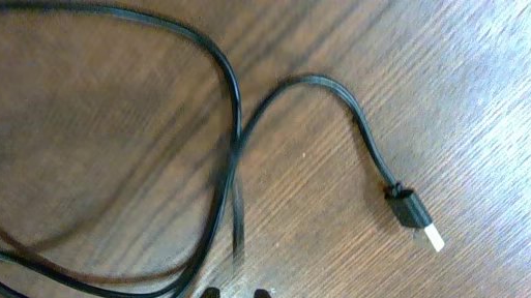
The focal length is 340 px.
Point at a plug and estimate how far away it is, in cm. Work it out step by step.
Location: (402, 198)
Edges: (402, 226), (426, 212)
Apparent size = √((426 - 402)² + (226 - 212)²) = 28 px
True size ≈ 1.2 cm
Depth = focal length · true size / apparent size = 340 · 1.2 / 28 = 14.6 cm
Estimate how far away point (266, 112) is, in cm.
12.9
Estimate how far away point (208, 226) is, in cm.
14.5
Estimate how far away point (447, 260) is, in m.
0.167
